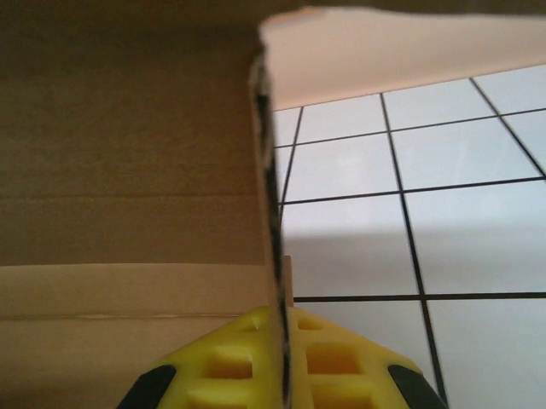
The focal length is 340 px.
(1) What's the depth of point column 439, row 63 in this frame, in meters? Just the number.
Solution: 0.418
(2) How far apart are point column 363, row 89 and point column 406, row 89 in real space, point to point, in meters? Just the number.
Solution: 0.060
(3) Which is closest to the camera between point column 386, row 264 and point column 387, row 89?
Solution: point column 386, row 264
